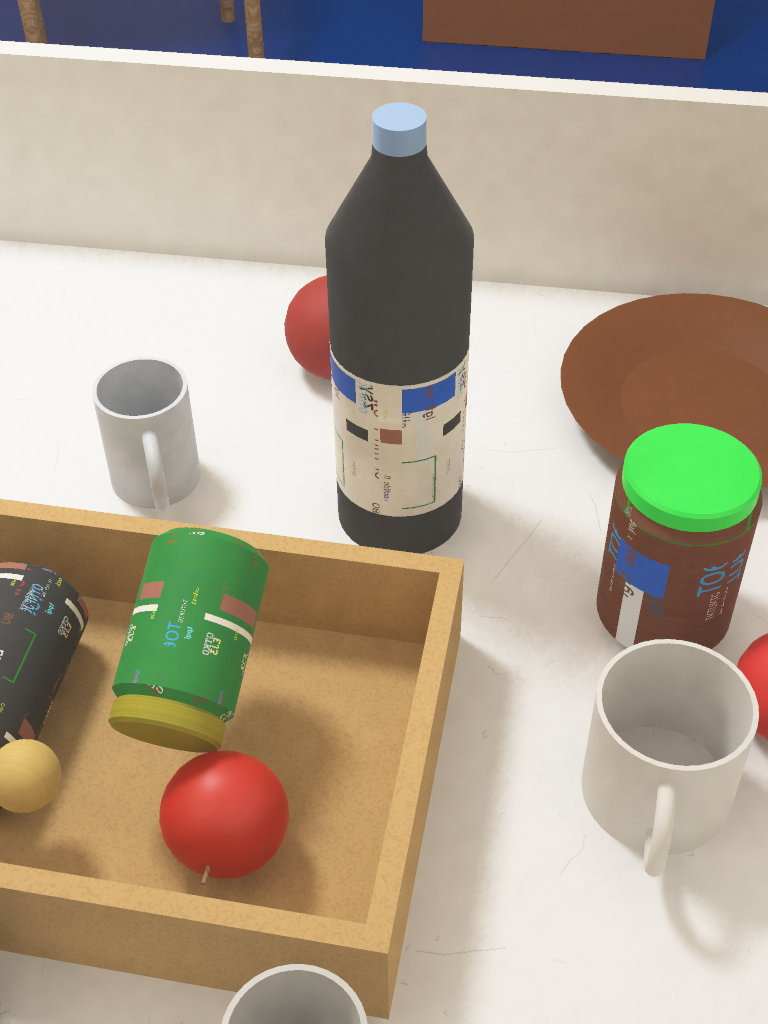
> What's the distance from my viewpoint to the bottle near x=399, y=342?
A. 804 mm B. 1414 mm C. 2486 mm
A
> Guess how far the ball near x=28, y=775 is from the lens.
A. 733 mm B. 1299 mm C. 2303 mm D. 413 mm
A
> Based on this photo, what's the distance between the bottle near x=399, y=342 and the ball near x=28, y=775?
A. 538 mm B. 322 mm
B
